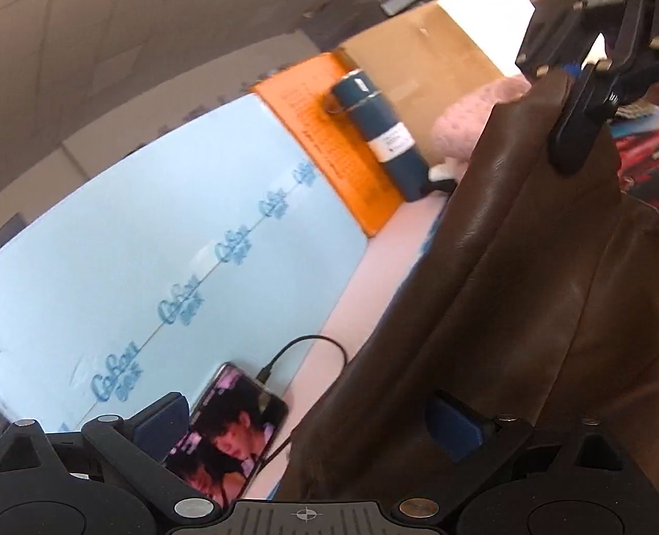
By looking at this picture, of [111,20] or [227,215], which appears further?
[111,20]

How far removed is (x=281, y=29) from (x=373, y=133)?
5.61 m

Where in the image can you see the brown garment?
[538, 288]

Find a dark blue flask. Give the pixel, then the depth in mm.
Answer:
(379,129), 540 mm

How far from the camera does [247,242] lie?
0.38 metres

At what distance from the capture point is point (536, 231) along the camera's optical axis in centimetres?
11.9

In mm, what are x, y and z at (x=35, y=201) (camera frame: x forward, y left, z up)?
(2956, 2884, 733)

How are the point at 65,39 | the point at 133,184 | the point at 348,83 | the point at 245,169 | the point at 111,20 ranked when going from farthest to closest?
the point at 111,20, the point at 65,39, the point at 348,83, the point at 245,169, the point at 133,184

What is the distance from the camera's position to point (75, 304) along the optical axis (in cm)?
24.0

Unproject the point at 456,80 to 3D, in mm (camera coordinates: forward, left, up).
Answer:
(661, -249, 368)

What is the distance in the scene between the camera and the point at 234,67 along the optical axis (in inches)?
177.88

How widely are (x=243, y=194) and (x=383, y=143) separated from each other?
0.814 feet

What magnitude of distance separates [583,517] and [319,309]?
15.24 inches

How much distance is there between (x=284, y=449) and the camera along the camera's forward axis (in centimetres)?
28.8

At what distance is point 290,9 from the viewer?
437.3 cm

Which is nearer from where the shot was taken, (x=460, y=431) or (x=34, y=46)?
(x=460, y=431)

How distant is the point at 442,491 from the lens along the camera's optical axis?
0.06 m

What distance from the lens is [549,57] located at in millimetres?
151

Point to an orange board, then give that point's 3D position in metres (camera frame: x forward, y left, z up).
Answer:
(333, 129), at (0.557, -0.007, 0.210)

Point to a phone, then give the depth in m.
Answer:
[230, 437], 0.282 m

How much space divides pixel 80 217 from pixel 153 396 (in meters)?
0.16
